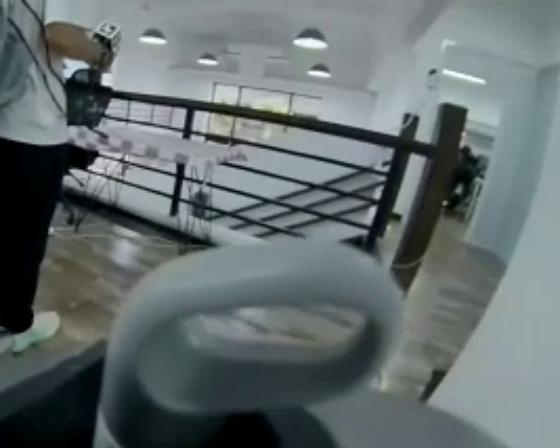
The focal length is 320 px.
Q1. What's the depth of the spot at (x=368, y=166) in this frame? Use centimeters. Number only.
A1. 221

Q2. Tell me if the spot at (x=196, y=181) is beyond 470 cm from the camera. Answer yes or no.
A2. No.

Q3. the spot at (x=141, y=254) or the spot at (x=288, y=214) nearer to camera
A3. spot at (x=141, y=254)

Q4. For this image, is the camera closer to the spot at (x=70, y=241) or not, when compared with the spot at (x=181, y=174)? Answer yes or no.
A4. Yes.

Q5. Give me the range from the camera to the spot at (x=311, y=124). Use centimeters. Number only.
A5. 204

Q6. The spot at (x=368, y=166) and the spot at (x=181, y=174): distance? Use centimeters. Number only.
A6. 131

